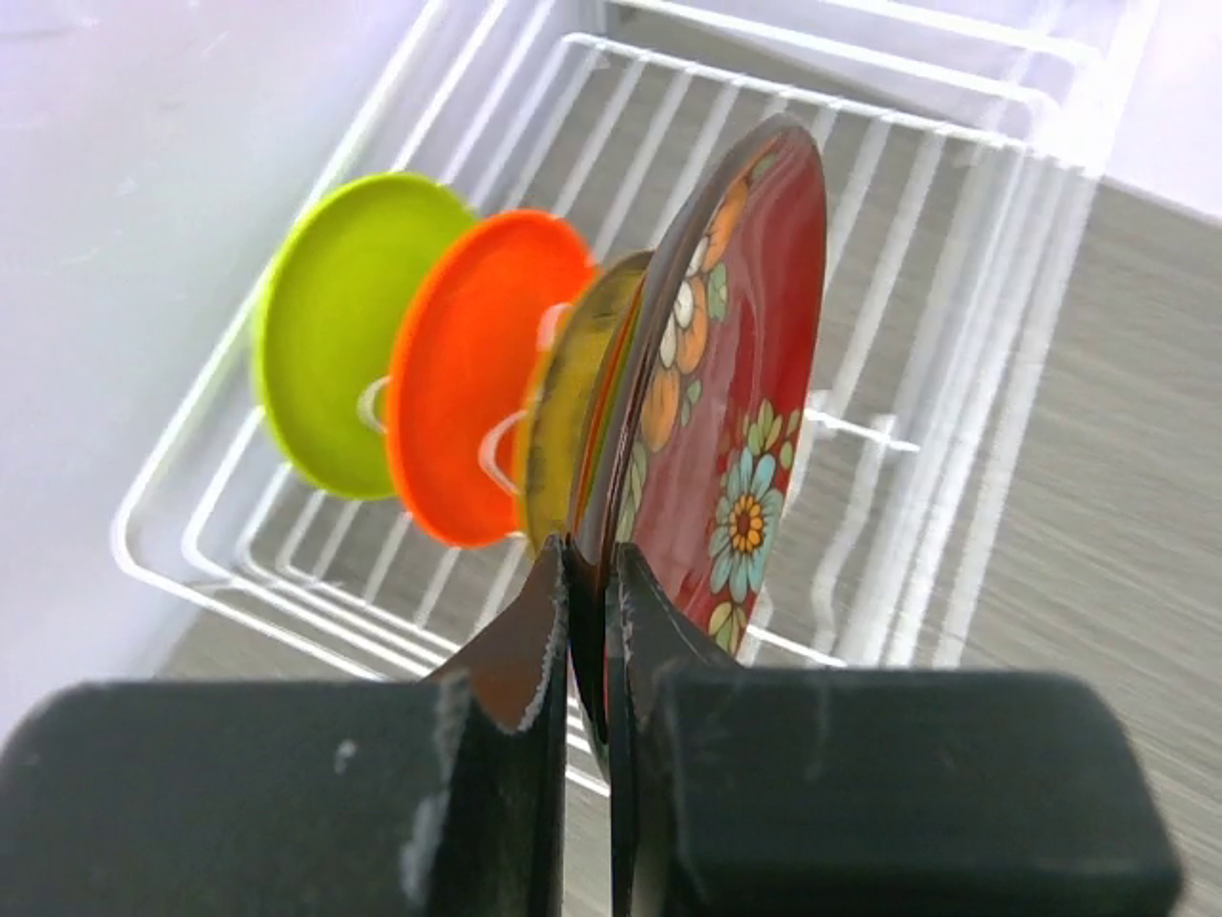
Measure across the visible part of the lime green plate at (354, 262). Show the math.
Real span: about 13.4 cm
Edges: (302, 474), (394, 175)
Span in pixels = sqrt((394 - 302)^2 + (474 - 175)^2) = 313 px
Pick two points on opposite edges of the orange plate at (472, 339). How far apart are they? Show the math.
Real span: about 13.6 cm
Edges: (428, 532), (524, 210)
Span in pixels = sqrt((524 - 428)^2 + (532 - 210)^2) = 336 px
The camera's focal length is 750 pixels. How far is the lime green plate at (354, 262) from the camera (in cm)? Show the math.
Distance = focal length * real span / span in pixels = 750 * 13.4 / 313 = 32.1 cm
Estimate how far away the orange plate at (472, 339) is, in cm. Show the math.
Distance = focal length * real span / span in pixels = 750 * 13.6 / 336 = 30.4 cm
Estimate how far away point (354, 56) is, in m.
0.346
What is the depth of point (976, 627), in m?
0.351
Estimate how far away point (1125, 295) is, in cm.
39.0
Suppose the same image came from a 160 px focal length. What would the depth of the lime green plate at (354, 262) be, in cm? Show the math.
Distance = focal length * real span / span in pixels = 160 * 13.4 / 313 = 6.8 cm
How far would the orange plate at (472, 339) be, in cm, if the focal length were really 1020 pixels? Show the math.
Distance = focal length * real span / span in pixels = 1020 * 13.6 / 336 = 41.3 cm
